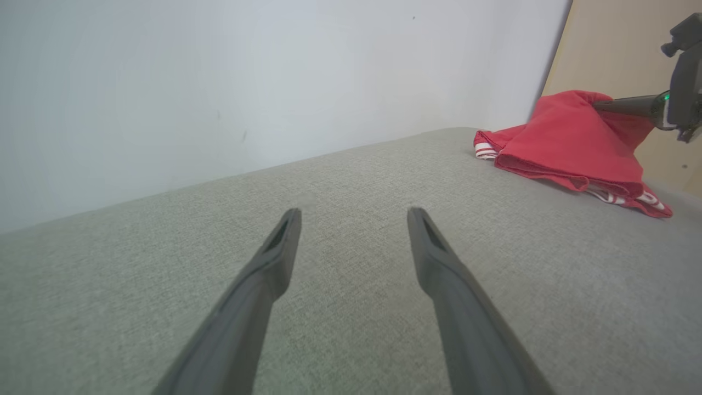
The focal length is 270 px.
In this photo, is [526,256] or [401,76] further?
[401,76]

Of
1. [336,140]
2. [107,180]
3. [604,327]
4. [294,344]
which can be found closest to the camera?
[294,344]

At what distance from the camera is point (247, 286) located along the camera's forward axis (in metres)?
0.069

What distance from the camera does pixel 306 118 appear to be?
487 mm

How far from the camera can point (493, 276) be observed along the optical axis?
0.164 metres

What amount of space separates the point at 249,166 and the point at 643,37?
3.959ft

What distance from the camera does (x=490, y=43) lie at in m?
0.756

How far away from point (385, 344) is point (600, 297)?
142mm

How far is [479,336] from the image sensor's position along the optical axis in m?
0.062

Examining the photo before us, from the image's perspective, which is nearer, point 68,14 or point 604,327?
point 604,327

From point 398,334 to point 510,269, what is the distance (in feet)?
0.312

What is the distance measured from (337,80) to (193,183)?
12.26 inches

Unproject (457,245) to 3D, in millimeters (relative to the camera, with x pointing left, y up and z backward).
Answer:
(-75, -26, -188)

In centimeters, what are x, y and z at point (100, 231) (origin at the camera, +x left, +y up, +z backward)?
(17.7, -1.6, -17.9)

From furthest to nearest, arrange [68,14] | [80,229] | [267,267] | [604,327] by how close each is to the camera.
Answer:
[68,14], [80,229], [604,327], [267,267]

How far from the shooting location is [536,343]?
0.419 ft

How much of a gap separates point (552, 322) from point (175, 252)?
0.724 ft

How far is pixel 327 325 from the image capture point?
0.416 feet

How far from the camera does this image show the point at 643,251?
0.206 m

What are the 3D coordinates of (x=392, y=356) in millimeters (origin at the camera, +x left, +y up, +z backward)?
(-18, -65, -116)

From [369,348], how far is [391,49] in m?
0.596

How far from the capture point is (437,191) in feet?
0.861

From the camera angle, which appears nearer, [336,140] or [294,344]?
[294,344]
